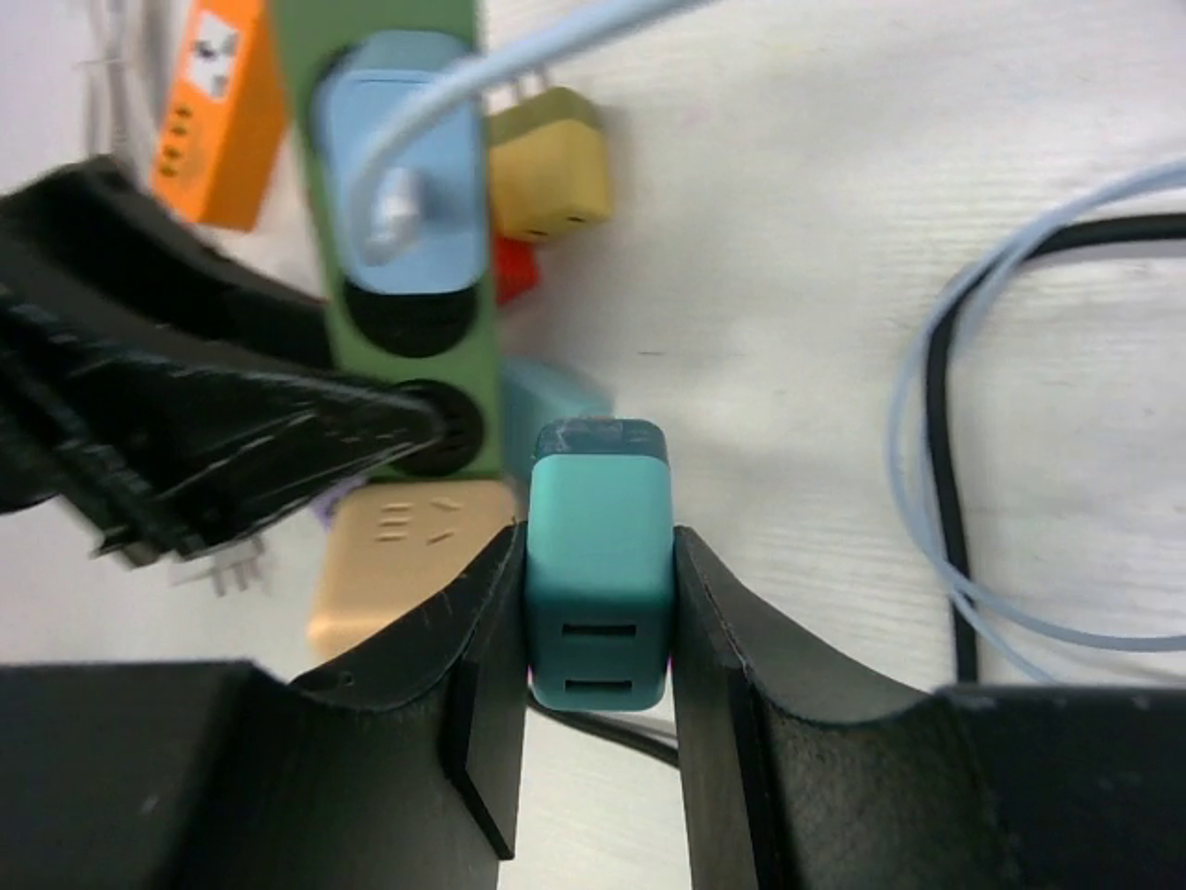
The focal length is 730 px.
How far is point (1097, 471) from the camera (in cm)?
20.7
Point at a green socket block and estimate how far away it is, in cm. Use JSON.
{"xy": [315, 32], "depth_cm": 15.7}
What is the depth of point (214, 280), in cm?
22.4
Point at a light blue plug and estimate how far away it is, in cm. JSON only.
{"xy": [599, 592], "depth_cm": 12.1}
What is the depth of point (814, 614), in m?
0.254
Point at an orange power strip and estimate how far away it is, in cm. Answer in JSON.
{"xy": [225, 121], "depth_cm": 34.3}
